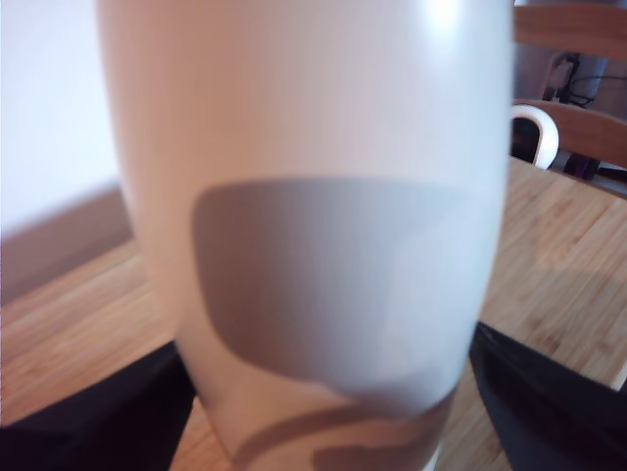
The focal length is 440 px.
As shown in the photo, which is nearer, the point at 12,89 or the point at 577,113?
the point at 12,89

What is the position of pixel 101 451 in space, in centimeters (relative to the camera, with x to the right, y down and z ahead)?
(-4.2, 3.9, 8.3)

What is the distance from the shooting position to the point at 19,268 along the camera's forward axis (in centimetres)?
39.0

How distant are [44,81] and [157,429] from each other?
336 mm

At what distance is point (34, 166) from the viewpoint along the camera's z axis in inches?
14.24

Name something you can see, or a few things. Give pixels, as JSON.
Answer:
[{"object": "glossy white wall", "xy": [305, 226]}]

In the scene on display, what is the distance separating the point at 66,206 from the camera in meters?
0.40

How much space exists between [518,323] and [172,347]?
0.19 meters

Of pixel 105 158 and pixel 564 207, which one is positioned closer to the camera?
pixel 564 207

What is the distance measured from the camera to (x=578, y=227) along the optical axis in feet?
0.96

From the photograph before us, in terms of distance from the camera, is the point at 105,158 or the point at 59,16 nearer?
the point at 59,16

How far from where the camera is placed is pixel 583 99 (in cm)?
128.7

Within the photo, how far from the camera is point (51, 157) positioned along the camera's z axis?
0.37 m

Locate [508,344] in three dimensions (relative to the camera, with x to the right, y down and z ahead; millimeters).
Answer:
(46, 25, 112)

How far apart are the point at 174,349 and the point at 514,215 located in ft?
0.86

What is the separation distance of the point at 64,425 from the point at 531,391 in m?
0.09

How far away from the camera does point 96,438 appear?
0.268ft

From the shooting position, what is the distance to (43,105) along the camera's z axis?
1.130 feet
